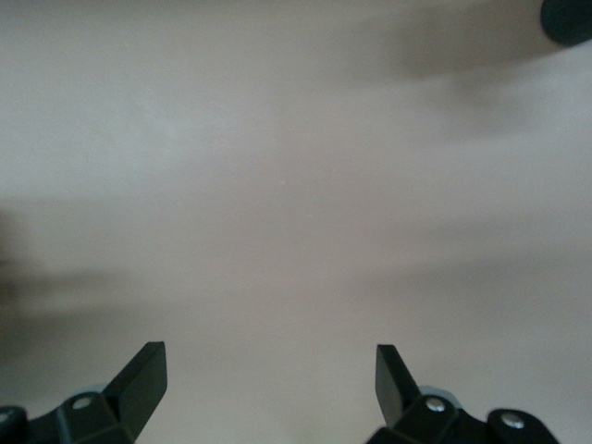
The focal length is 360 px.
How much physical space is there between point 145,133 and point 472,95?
1.657 ft

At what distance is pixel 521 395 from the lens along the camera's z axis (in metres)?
0.609

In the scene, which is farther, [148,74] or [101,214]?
[101,214]

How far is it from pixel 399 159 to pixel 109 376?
628 mm

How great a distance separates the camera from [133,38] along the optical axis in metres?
0.540

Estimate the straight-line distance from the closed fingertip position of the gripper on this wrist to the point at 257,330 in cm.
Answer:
46.8

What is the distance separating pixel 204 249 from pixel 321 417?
0.364 metres

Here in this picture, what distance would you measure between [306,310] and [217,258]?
171 mm

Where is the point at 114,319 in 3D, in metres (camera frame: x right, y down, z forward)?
(-0.321, 0.168, 0.620)

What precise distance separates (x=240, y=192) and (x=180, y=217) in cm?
10.7

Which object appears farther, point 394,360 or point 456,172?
point 456,172

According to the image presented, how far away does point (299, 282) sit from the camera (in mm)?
593

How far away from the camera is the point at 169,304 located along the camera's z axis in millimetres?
610

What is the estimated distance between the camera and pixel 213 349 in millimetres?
621

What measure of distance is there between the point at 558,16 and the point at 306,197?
1.380 feet

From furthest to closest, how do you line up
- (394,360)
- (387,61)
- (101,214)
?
(101,214)
(387,61)
(394,360)

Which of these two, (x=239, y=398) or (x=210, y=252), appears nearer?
(x=210, y=252)

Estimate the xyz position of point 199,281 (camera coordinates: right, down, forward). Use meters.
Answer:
(-0.166, 0.098, 0.601)

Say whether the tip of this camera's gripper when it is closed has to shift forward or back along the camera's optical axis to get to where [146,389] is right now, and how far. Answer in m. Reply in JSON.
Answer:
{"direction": "back", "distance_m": 0.032}

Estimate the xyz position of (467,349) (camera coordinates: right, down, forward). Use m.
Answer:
(0.286, 0.212, 0.599)

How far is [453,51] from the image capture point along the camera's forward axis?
1.717 feet

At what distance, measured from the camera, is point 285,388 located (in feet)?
2.060

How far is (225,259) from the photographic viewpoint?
0.592 meters

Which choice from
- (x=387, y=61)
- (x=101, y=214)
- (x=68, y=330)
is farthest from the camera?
(x=68, y=330)

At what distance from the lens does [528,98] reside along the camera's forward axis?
529mm

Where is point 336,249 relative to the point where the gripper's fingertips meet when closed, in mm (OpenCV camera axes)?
(72, -18, 417)

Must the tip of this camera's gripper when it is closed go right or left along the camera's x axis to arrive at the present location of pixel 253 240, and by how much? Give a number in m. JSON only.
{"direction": "left", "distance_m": 0.061}
